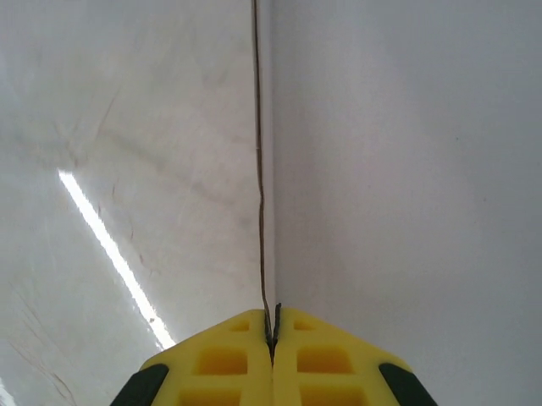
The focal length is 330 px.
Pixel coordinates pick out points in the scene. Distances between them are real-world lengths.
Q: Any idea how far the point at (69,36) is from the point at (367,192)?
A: Around 14.5 cm
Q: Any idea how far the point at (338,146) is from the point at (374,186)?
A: Around 2.4 cm
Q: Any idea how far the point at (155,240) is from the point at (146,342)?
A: Around 4.6 cm
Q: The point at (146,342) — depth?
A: Around 14.8 cm
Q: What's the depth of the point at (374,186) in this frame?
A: Around 14.5 cm
